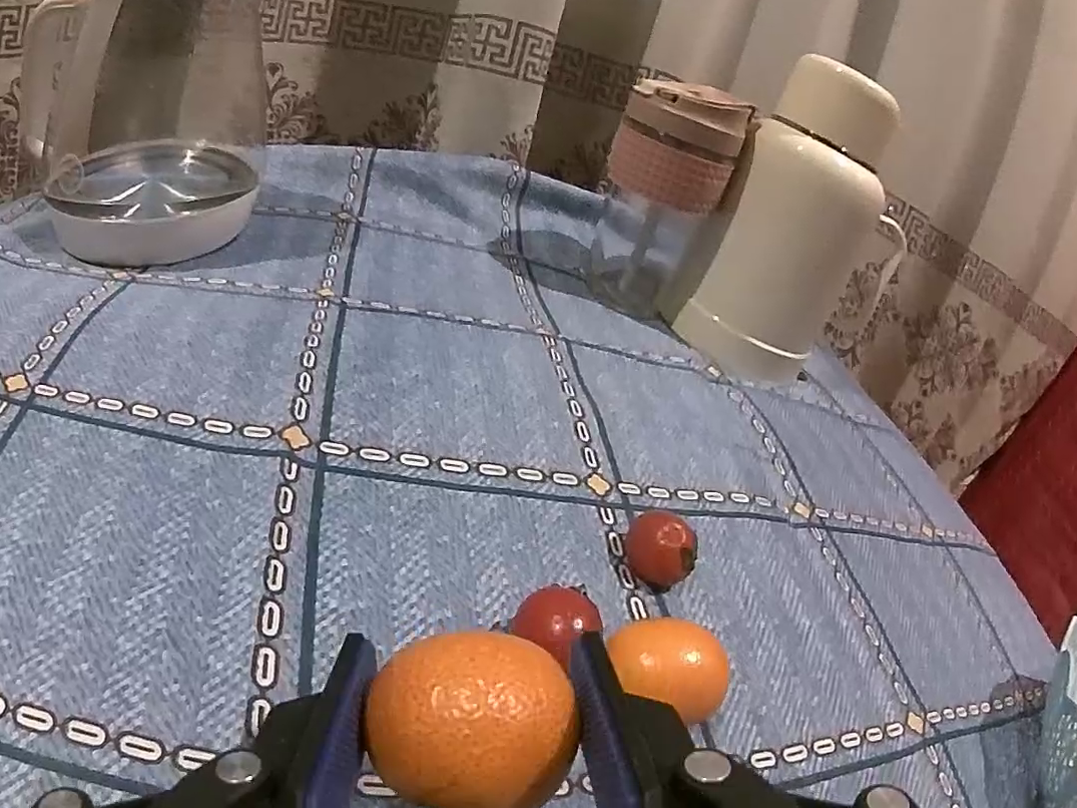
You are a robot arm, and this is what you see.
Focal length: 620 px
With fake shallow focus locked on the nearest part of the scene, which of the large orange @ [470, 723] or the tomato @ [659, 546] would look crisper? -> the large orange
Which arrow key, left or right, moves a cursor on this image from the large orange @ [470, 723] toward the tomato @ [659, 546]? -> right
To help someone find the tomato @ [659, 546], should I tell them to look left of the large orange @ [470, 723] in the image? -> no
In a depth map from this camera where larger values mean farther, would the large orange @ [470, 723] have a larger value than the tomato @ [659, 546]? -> no
